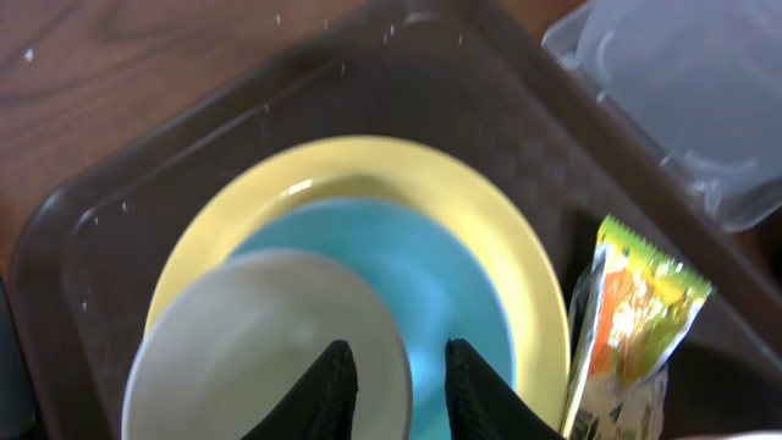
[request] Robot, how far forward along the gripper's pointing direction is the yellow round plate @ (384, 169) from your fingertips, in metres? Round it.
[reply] 0.12 m
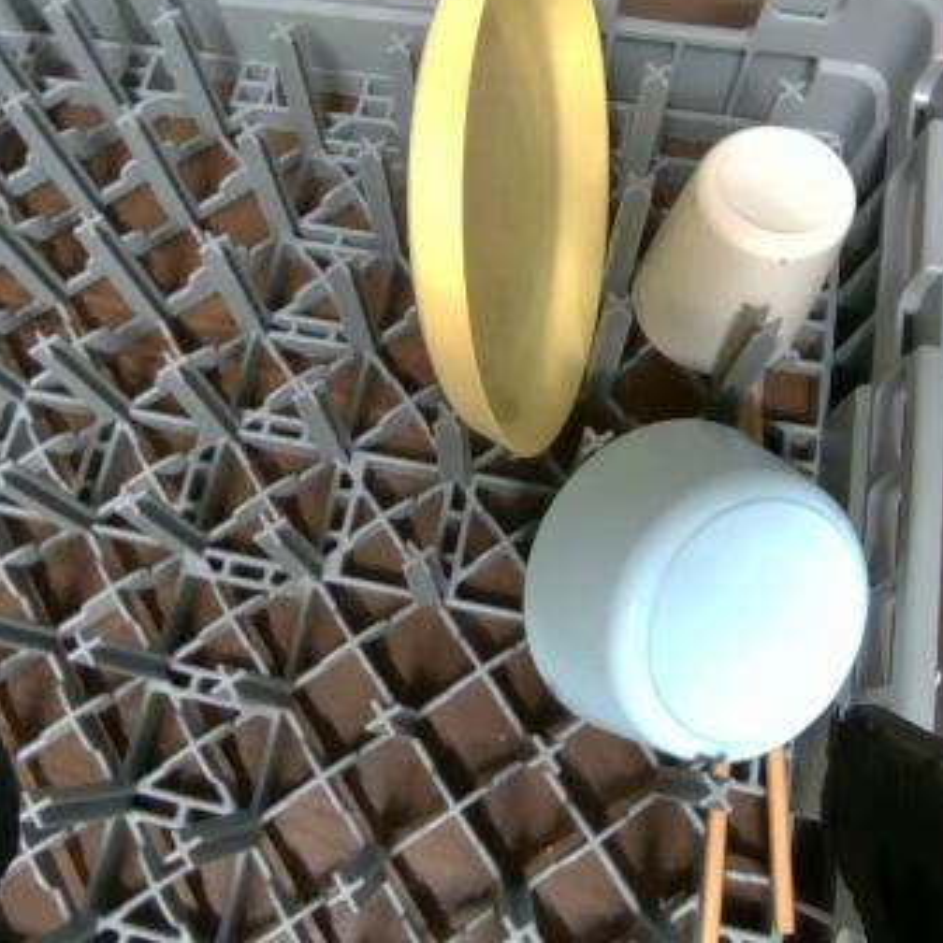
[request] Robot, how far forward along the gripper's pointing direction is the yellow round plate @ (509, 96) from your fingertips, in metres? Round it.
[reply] 0.30 m
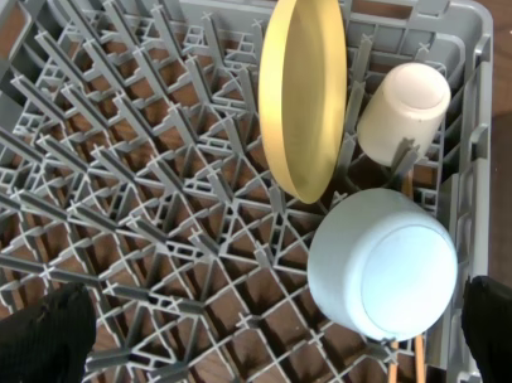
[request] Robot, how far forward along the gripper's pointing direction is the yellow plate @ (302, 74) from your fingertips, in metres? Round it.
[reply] 0.30 m
